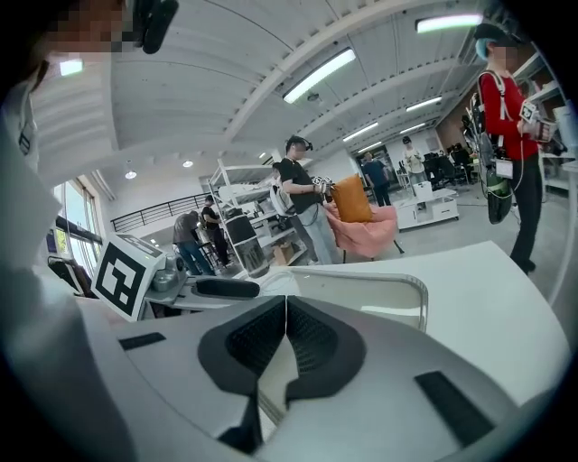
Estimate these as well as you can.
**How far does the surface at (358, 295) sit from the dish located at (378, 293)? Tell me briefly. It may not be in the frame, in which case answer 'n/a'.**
Approximately 0.03 metres.

